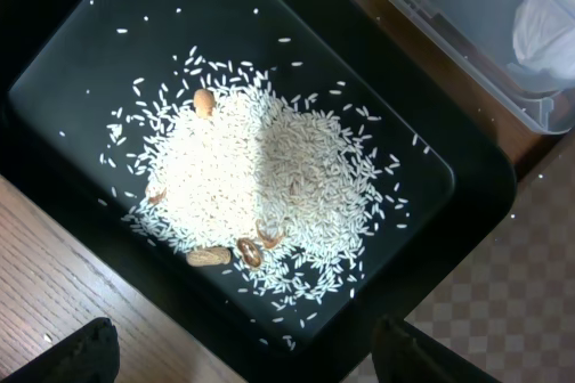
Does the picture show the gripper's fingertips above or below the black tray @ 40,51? below
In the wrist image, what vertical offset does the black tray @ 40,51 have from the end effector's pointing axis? 2.3 inches up
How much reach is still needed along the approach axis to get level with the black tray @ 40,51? 6.6 inches
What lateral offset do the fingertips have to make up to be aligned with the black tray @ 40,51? 4.7 inches left
